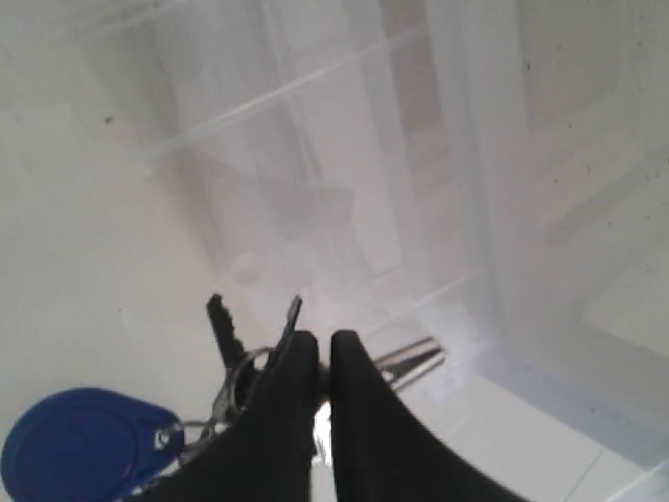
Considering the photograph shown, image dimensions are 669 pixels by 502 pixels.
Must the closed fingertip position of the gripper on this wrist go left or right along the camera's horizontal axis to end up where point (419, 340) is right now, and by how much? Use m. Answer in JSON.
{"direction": "right", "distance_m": 0.064}

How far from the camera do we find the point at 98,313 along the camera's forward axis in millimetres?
244

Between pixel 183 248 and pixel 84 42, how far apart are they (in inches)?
4.03

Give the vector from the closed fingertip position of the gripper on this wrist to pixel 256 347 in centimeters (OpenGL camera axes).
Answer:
(-4.3, -3.7, -17.7)

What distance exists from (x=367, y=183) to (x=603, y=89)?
0.799 ft

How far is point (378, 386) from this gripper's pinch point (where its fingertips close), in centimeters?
3.2

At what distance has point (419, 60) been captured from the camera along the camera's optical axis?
323mm

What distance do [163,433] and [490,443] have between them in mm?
297

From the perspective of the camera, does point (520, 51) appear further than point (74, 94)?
Yes

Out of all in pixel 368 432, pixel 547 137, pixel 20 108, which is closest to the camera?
pixel 368 432

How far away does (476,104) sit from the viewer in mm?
359

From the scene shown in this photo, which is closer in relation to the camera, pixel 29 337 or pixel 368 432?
pixel 368 432

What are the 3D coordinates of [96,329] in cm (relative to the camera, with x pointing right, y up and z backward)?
(-11.1, -4.8, -24.5)

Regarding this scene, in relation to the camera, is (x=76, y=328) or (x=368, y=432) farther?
(x=76, y=328)

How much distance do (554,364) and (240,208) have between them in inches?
14.25

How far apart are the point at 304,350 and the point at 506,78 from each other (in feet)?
1.03

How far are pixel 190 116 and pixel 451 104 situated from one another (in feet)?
0.59

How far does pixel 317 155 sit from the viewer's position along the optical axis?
0.978 feet

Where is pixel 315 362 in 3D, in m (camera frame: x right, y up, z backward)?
(-0.003, -0.026, -0.099)

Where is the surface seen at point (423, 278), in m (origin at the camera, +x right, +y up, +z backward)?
(0.065, -0.036, -0.368)

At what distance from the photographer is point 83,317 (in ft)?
0.79

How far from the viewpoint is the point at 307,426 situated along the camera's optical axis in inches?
3.08

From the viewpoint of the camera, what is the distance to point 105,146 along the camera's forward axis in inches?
9.13

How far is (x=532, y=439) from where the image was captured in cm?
48.6

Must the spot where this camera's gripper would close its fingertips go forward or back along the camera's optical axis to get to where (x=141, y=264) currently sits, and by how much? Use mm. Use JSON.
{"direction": "forward", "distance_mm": 131}

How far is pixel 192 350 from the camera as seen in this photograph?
10.81 inches

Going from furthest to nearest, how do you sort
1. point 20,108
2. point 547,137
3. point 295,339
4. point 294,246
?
point 547,137, point 294,246, point 20,108, point 295,339
